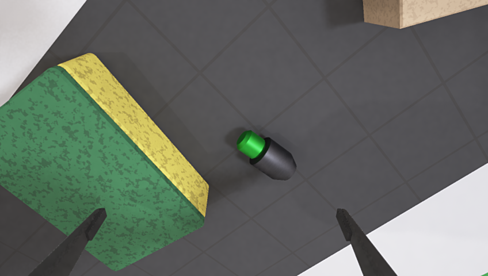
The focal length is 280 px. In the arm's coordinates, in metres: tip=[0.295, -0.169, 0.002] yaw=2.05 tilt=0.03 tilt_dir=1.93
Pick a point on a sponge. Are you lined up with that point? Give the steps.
Sponge: pixel (98, 163)
Going straight down, the gripper lands at: (224, 155)
Error right in the image ≈ -0.060 m
Error up in the image ≈ 0.017 m, ignoring height (the point only appears below the landing spot because of the viewpoint)
Image right, in the arm's axes = (cos(yaw), sin(yaw)) = (cos(2.05), sin(2.05)) = (-0.461, 0.887)
Image up, in the arm's axes = (-sin(yaw), cos(yaw)) = (-0.887, -0.461)
Move = error right * image right + error up * image up = -0.060 * (-0.461, 0.887) + 0.017 * (-0.887, -0.461) = (0.013, -0.061) m
Target = tip + move = (0.295, -0.169) + (0.013, -0.061) = (0.308, -0.230) m
Distance to move = sqrt(0.013^2 + (-0.061)^2) = 0.062 m
Lined up (within 0.02 m)? 0.062 >= 0.02, so no
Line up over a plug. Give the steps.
Plug: pixel (267, 156)
Going straight down, the gripper lands at: (224, 155)
Error right in the image ≈ 0.025 m
Error up in the image ≈ 0.011 m
Image right, in the arm's axes = (cos(yaw), sin(yaw)) = (cos(2.05), sin(2.05)) = (-0.461, 0.887)
Image up, in the arm's axes = (-sin(yaw), cos(yaw)) = (-0.887, -0.461)
Move = error right * image right + error up * image up = 0.025 * (-0.461, 0.887) + 0.011 * (-0.887, -0.461) = (-0.021, 0.017) m
Target = tip + move = (0.295, -0.169) + (-0.021, 0.017) = (0.274, -0.152) m
Distance to move = sqrt((-0.021)^2 + 0.017^2) = 0.027 m
Lined up already (within 0.02 m)? 0.027 >= 0.02, so no
